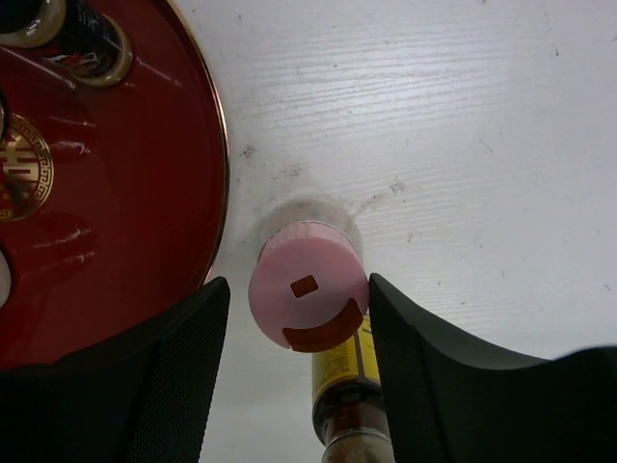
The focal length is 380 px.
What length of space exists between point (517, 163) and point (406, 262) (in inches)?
3.75

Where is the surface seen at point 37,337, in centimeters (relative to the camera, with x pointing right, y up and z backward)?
(-18.7, -7.0, -25.6)

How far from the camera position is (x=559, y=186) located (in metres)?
0.245

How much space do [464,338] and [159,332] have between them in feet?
0.233

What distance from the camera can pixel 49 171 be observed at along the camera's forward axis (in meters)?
0.238

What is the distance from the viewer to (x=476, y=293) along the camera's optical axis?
25.6 cm

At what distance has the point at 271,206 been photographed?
245 millimetres

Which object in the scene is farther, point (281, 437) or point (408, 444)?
point (281, 437)

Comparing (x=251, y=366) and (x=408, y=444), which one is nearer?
(x=408, y=444)

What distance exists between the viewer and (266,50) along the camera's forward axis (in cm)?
23.0

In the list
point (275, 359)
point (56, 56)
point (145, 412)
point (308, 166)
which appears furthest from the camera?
point (275, 359)

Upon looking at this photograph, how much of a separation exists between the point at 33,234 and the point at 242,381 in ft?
0.557

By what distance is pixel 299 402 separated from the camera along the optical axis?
27.0cm

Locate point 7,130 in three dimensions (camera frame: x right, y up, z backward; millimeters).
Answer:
(-188, 65, -233)

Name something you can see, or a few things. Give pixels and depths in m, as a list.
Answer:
- pink-capped bottle (307, 294): 0.144 m
- red tray (116, 193): 0.240 m
- yellow bottle (341, 361): 0.163 m
- white table (463, 145): 0.240 m

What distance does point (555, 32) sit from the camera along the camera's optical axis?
0.230 metres

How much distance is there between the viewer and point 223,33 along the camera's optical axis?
0.747 ft

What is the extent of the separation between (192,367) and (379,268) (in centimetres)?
16.9
